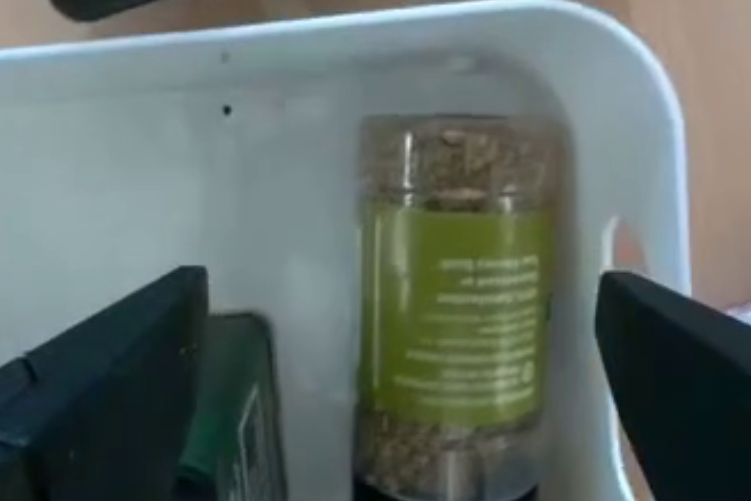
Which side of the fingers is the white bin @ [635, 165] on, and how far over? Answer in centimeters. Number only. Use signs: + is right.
+4.5
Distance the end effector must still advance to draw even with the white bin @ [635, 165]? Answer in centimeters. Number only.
3.2
